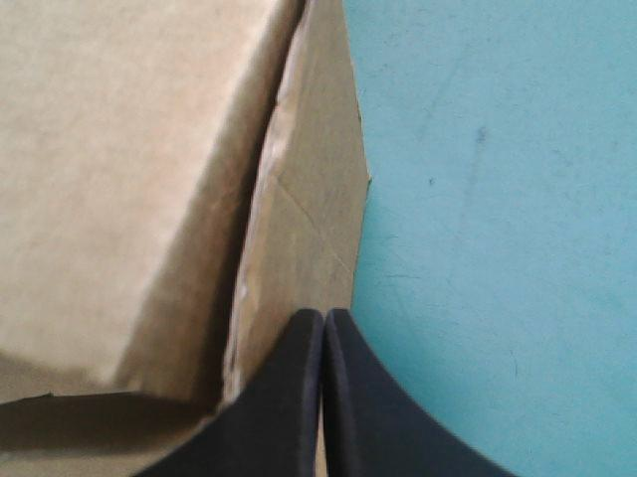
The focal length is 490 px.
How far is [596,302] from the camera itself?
242 millimetres

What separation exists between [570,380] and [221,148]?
21.8 cm

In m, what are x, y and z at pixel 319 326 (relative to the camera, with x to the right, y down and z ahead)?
(0.001, 0.024, 0.108)

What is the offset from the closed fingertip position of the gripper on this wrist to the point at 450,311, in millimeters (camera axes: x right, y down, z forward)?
(66, 17, 128)

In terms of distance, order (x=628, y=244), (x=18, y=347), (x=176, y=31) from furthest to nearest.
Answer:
(x=628, y=244) → (x=176, y=31) → (x=18, y=347)

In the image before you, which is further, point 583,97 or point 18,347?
point 583,97

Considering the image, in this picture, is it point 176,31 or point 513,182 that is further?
point 513,182

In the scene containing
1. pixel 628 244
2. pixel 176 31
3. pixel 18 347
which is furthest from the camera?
pixel 628 244

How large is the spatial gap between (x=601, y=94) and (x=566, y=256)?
0.09 metres

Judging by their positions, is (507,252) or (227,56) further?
(507,252)

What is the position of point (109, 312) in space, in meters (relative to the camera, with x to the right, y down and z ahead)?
(-0.034, 0.016, 0.081)

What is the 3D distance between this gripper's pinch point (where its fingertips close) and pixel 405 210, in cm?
15.5

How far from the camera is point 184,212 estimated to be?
8.7cm

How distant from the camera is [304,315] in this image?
11.2 cm

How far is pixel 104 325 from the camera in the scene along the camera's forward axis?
0.263ft

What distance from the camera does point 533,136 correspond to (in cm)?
26.6

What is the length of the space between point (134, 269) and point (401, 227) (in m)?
0.20

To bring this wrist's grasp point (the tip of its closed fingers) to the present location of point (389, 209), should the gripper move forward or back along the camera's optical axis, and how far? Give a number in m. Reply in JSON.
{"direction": "forward", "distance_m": 0.145}

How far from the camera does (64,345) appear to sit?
0.261 ft

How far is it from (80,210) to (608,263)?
0.24 metres

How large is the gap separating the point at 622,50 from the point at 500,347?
175 mm

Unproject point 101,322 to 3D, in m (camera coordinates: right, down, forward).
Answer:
(-0.035, 0.017, 0.080)

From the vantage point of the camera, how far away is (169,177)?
0.09 metres

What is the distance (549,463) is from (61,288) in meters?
0.23

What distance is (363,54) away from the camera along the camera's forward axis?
0.959 feet

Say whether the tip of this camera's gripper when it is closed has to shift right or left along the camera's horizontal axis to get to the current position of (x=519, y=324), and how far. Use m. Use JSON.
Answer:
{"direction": "right", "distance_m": 0.098}

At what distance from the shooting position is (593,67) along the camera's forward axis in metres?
0.27
